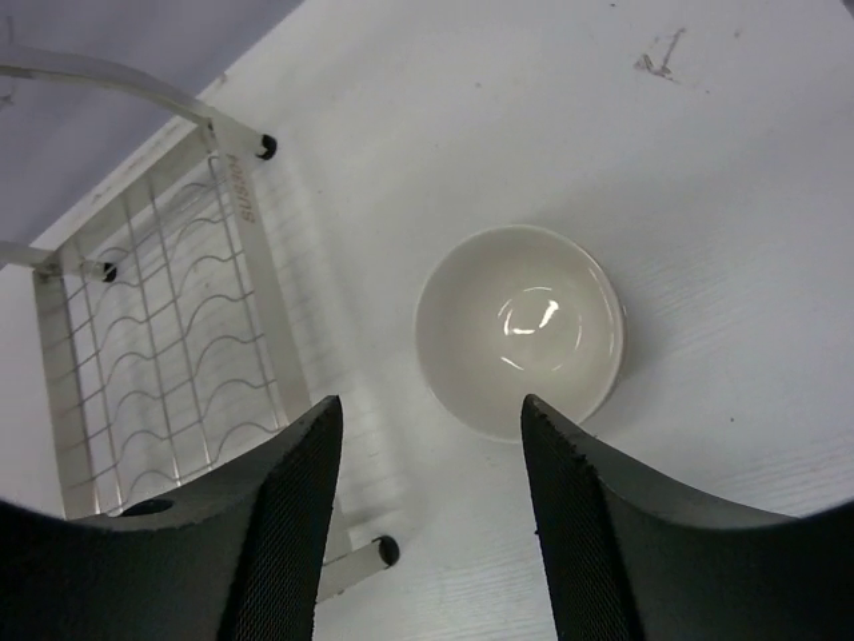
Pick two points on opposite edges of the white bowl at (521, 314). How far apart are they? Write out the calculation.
True size: about 11.3 cm
Edge pixels: (419, 360), (617, 301)
Size in pixels = sqrt((617 - 419)^2 + (360 - 301)^2) = 207 px
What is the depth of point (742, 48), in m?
0.33
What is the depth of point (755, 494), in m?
0.29
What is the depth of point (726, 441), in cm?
30.4
